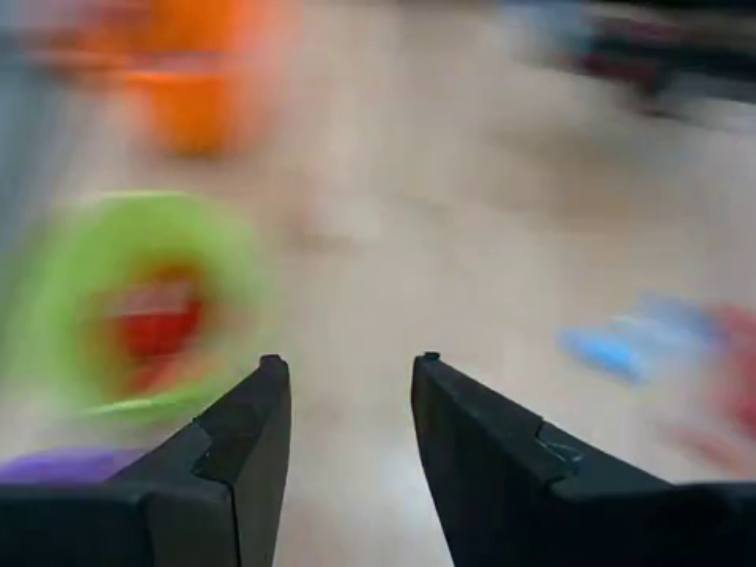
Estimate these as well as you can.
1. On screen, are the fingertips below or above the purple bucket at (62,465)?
above
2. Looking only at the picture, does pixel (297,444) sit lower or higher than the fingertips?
lower
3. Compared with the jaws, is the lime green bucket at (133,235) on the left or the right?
left
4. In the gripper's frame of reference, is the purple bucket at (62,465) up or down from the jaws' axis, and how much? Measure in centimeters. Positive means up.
-12.6
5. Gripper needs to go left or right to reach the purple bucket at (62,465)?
left
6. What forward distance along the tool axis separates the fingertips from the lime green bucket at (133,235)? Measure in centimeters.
26.5
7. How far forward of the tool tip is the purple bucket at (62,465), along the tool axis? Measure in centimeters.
12.6
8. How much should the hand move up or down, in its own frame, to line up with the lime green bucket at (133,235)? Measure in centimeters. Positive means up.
-3.5
